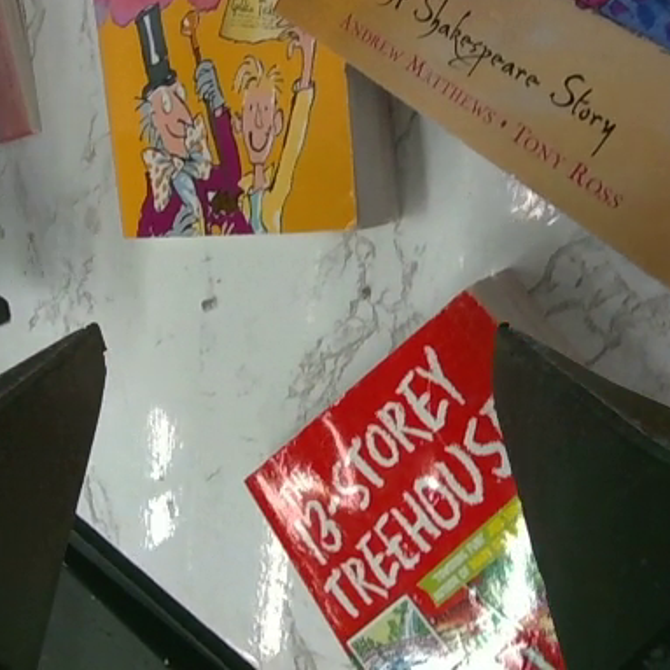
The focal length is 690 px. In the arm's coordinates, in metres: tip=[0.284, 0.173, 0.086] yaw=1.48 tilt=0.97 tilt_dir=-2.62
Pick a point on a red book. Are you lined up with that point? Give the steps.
Red book: pixel (390, 504)
Spot straight below the gripper: (453, 296)
Offset right in the image: about -0.011 m
Offset up in the image: about -0.063 m
Image right, in the arm's axes = (cos(yaw), sin(yaw)) = (cos(1.48), sin(1.48)) = (0.091, 0.996)
Image up, in the arm's axes = (-sin(yaw), cos(yaw)) = (-0.996, 0.091)
Move = offset right * image right + offset up * image up = -0.011 * (0.091, 0.996) + (-0.063) * (-0.996, 0.091) = (0.062, -0.017) m
Target = tip + move = (0.284, 0.173) + (0.062, -0.017) = (0.346, 0.156) m
Distance to move = sqrt(0.062^2 + (-0.017)^2) = 0.064 m
Lined up (within 0.02 m)? 0.064 >= 0.02, so no
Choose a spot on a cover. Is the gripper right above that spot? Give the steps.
Cover: pixel (625, 9)
Spot straight below the gripper: (453, 296)
Offset right in the image: about 0.052 m
Offset up in the image: about 0.071 m
Image right, in the arm's axes = (cos(yaw), sin(yaw)) = (cos(1.48), sin(1.48)) = (0.091, 0.996)
Image up, in the arm's axes = (-sin(yaw), cos(yaw)) = (-0.996, 0.091)
Move = offset right * image right + offset up * image up = 0.052 * (0.091, 0.996) + 0.071 * (-0.996, 0.091) = (-0.066, 0.058) m
Target = tip + move = (0.284, 0.173) + (-0.066, 0.058) = (0.218, 0.231) m
Distance to move = sqrt((-0.066)^2 + 0.058^2) = 0.088 m
Lined up (within 0.02 m)? 0.088 >= 0.02, so no
